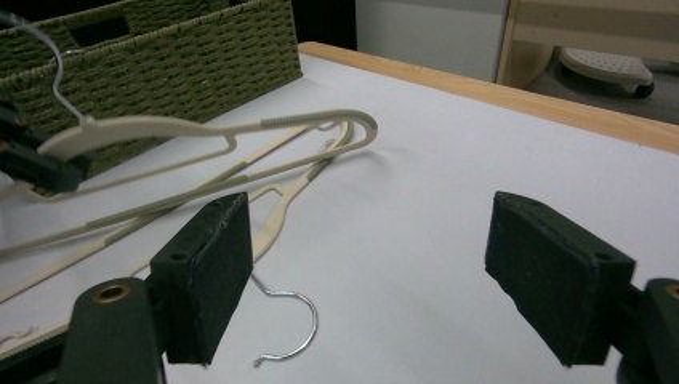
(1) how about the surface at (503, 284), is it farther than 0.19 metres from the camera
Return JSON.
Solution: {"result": false}
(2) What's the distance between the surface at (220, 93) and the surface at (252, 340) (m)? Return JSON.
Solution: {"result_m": 0.340}
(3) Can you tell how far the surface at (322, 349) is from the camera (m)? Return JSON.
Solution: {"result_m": 0.214}
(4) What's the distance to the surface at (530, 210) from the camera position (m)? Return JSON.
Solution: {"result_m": 0.085}
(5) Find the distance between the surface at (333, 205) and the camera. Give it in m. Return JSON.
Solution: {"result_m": 0.312}
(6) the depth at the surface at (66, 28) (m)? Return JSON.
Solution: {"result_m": 0.517}
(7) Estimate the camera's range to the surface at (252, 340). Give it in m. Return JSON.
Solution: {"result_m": 0.224}
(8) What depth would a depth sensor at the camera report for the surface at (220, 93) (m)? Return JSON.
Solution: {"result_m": 0.458}
